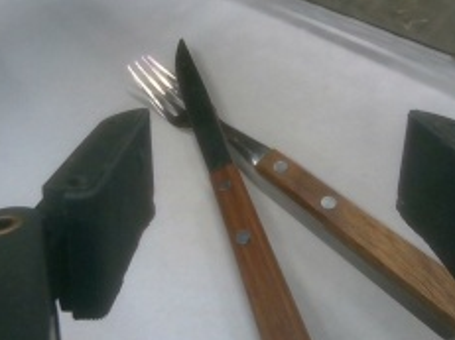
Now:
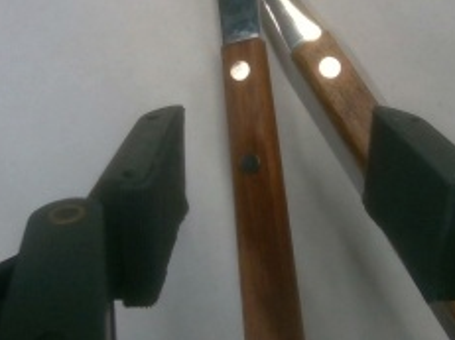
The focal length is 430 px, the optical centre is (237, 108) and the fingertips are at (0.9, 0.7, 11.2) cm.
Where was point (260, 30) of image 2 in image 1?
[232, 162]
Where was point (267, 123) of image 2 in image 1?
[249, 210]
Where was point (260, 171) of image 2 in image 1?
[251, 239]
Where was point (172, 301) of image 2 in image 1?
out of view
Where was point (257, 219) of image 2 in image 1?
[256, 269]
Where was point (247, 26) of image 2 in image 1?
[223, 161]
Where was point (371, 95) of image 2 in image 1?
[312, 175]
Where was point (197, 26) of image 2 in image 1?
[192, 175]
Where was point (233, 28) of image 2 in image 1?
[215, 164]
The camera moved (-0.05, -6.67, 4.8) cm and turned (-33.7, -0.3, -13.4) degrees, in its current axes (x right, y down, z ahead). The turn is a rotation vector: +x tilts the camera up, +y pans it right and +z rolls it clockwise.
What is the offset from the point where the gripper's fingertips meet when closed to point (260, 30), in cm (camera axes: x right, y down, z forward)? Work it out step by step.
Match in image 1: (232, 162)
Lens distortion: small
Corrected for the turn = (232, 162) rotated by (33.7, 0.3, 13.4) degrees = (253, -107)
Parallax in y = -107 - 30 = -137 px
Pixels from centre = -107 - 108 = -215 px
Depth = (focal length * move down - pixels from centre * move ahead) / parallax = (430 * (-6.67) - (-215) * 4.8) / (-137) = (-2868.1 - (-1032)) / (-137) = -1836.1 / (-137) = 13.4 cm
Right of the camera = (x - centre x) * depth / focal length = (260 - 237) * 13.4 / 430 = 0.7 cm
Down from the camera = (y - centre y) * depth / focal length = (30 - 108) * 13.4 / 430 = -2.4 cm
Offset = (right, down, depth) - fingertips = (0.7, -2.4, 13.4) - (0.9, 0.7, 11.2) = (-0.2, -3.1, 2.2) cm
Between the fingers? no
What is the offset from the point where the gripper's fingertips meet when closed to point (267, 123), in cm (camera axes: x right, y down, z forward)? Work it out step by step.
Match in image 1: (249, 210)
Lens distortion: small
Corrected for the turn = (249, 210) rotated by (33.7, 0.3, 13.4) degrees = (258, -49)
Parallax in y = -49 - 123 = -172 px
Pixels from centre = -49 - 108 = -157 px
Depth = (focal length * move down - pixels from centre * move ahead) / parallax = (430 * (-6.67) - (-157) * 4.8) / (-172) = (-2868.1 - (-753.6)) / (-172) = -2114.5 / (-172) = 12.3 cm
Right of the camera = (x - centre x) * depth / focal length = (267 - 237) * 12.3 / 430 = 0.9 cm
Down from the camera = (y - centre y) * depth / focal length = (123 - 108) * 12.3 / 430 = 0.4 cm
Offset = (right, down, depth) - fingertips = (0.9, 0.4, 12.3) - (0.9, 0.7, 11.2) = (0.0, -0.3, 1.1) cm
Between the fingers? maybe
